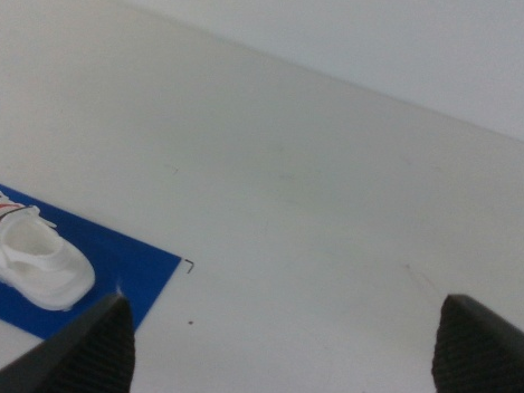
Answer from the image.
Q: Give me the fingertip distance to the shoe @ (15, 250).
A: 11.5 inches
